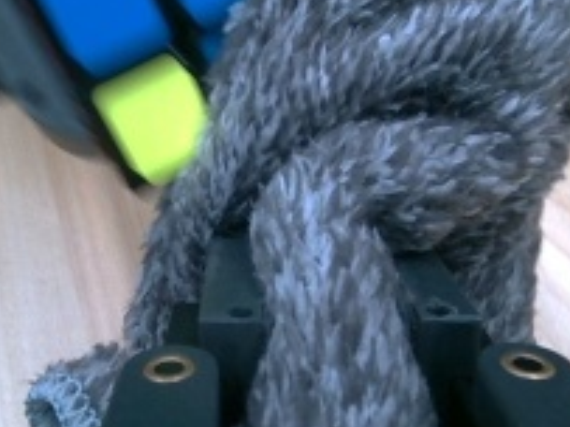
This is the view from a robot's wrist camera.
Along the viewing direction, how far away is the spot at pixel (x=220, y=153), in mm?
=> 91 mm from the camera.
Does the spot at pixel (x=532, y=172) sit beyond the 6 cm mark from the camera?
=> Yes
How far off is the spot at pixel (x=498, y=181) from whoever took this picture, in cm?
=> Around 9 cm.
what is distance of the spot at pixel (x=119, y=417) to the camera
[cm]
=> It's roughly 6 cm from the lens.
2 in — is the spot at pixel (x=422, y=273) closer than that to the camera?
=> No
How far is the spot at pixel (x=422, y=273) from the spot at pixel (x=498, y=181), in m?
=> I get 0.02 m.
